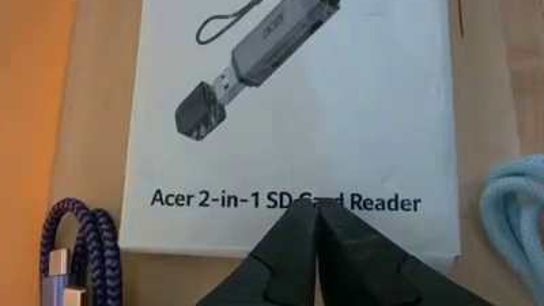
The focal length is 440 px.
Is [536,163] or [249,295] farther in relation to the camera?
[536,163]

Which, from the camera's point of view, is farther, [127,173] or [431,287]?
[127,173]

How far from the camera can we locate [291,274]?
2.67 inches

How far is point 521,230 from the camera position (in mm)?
103

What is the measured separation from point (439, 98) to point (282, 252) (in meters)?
0.057

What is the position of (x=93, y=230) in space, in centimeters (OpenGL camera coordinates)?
(-4.6, -2.0, -11.4)

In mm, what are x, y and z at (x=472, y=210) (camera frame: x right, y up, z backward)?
(50, -14, -109)

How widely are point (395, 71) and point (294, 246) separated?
2.13 inches

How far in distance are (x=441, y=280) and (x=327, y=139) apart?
49mm

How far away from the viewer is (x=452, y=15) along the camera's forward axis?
0.120 metres

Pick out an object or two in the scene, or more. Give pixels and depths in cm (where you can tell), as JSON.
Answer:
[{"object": "purple braided cable", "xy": [82, 267]}, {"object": "printed title", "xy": [207, 199], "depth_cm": 11.0}]

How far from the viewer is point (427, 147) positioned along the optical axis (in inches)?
4.07

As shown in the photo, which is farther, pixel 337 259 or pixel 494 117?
pixel 494 117

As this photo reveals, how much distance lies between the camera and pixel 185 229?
4.29 inches

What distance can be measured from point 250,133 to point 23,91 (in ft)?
0.237

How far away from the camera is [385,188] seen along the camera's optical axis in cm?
10.3

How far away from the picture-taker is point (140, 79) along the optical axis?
0.118 meters

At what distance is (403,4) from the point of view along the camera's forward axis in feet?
0.364
